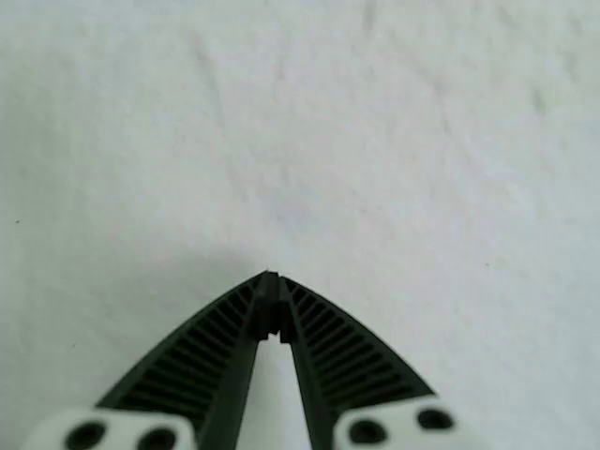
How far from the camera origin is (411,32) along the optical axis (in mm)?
152

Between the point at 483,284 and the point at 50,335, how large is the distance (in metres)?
0.142

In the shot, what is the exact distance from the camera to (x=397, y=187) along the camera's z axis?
0.143 metres

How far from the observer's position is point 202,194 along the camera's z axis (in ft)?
0.477

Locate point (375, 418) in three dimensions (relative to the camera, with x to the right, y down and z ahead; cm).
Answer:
(1.3, 3.4, 7.5)

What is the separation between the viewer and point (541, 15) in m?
0.151

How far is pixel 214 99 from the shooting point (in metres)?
0.151

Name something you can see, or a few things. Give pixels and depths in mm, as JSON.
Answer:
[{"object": "white table", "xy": [375, 141], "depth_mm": 146}]

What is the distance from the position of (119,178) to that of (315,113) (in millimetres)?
72

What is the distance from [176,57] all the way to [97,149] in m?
0.043

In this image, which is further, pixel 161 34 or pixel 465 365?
pixel 161 34

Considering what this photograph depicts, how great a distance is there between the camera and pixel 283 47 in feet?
0.502

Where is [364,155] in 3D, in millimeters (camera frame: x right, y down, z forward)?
(22, -24, 145)

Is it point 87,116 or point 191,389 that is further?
point 87,116

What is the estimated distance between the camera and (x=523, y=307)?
0.136 meters

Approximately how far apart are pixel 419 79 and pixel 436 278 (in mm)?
70

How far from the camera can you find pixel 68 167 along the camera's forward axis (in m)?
0.149
